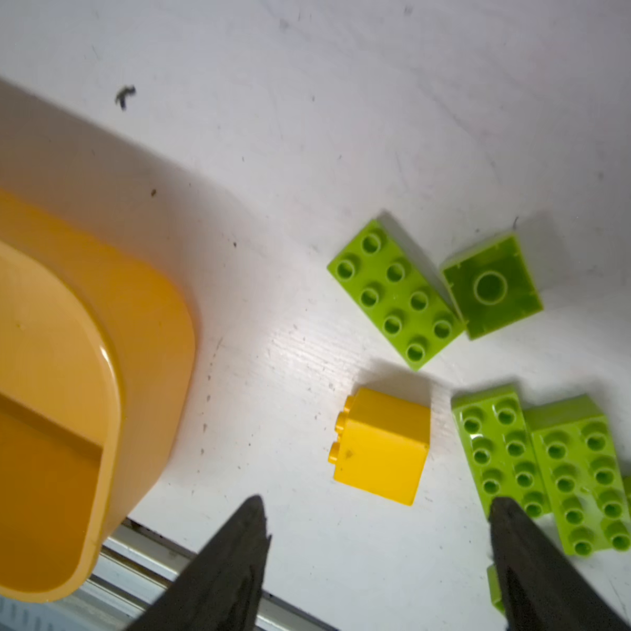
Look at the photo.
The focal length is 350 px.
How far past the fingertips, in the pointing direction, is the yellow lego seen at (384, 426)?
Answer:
2.3 inches.
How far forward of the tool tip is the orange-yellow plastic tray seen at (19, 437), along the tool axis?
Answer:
3.9 inches.
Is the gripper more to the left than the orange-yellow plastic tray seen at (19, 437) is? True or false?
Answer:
False.
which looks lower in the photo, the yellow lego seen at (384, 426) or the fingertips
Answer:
The fingertips.
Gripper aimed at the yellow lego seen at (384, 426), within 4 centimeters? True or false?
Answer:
True.
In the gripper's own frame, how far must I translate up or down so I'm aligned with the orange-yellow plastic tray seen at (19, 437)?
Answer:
Down by 2.9 inches.
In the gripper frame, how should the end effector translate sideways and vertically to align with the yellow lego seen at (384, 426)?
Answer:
Right by 0.2 inches, down by 1.0 inches.
